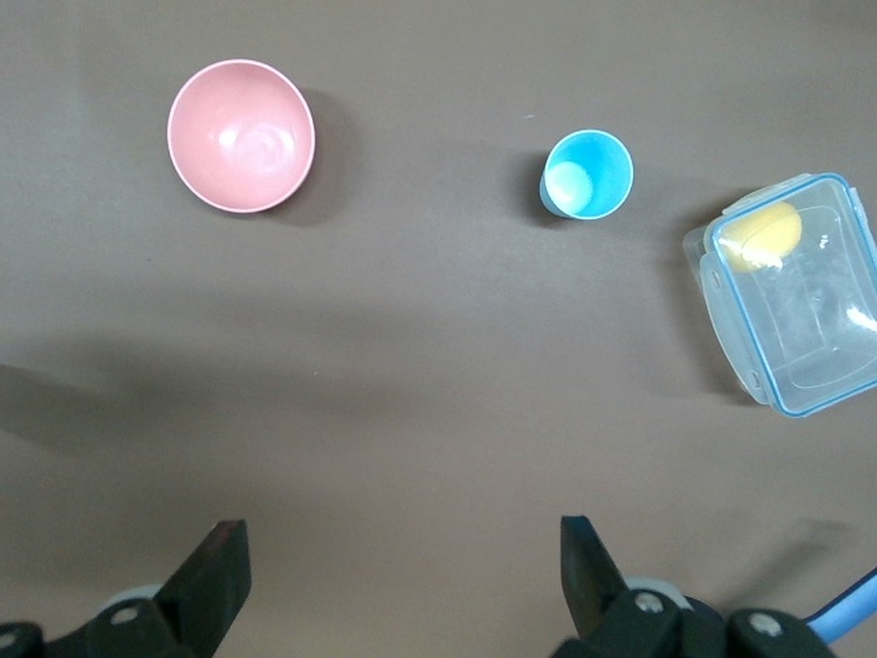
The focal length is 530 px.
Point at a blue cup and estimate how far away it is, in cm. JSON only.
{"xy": [585, 184], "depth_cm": 52.5}
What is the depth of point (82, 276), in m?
0.543
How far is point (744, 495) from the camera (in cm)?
56.8
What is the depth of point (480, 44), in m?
0.515
